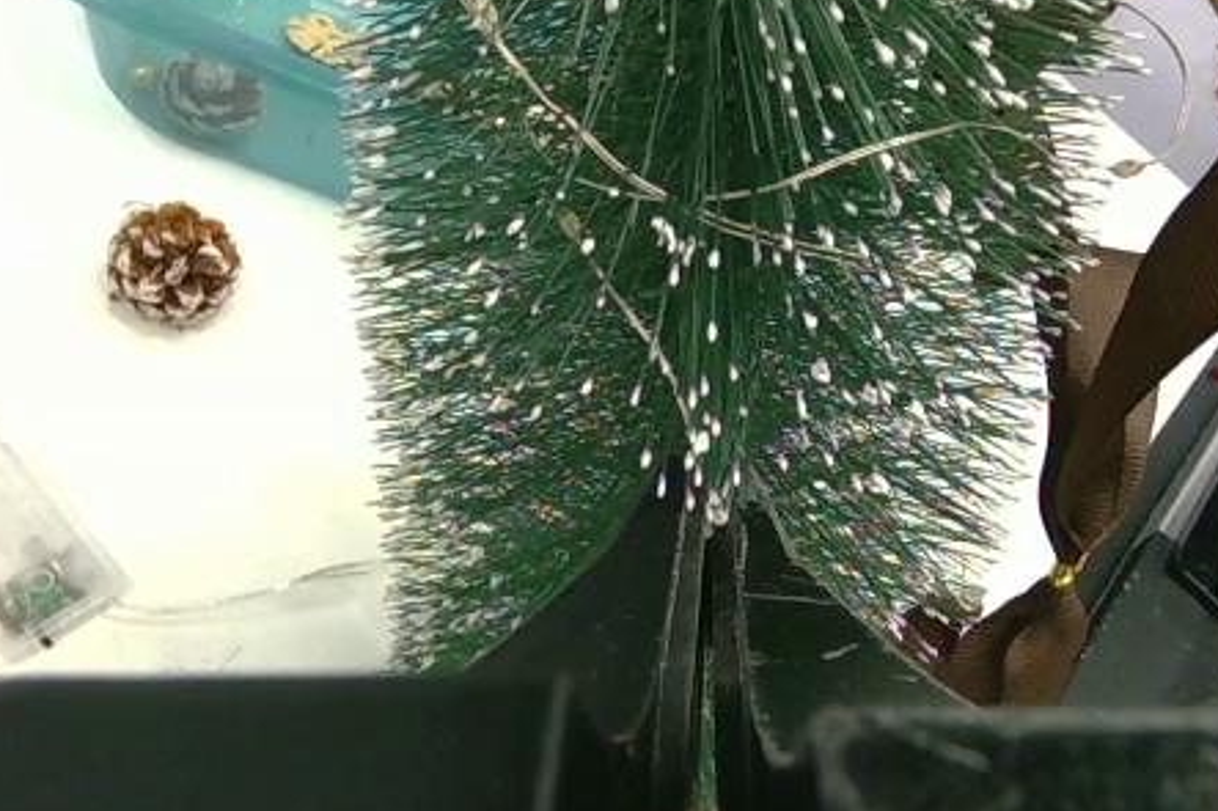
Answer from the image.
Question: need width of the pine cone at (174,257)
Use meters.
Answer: 0.043 m

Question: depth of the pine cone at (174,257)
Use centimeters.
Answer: 37.8 cm

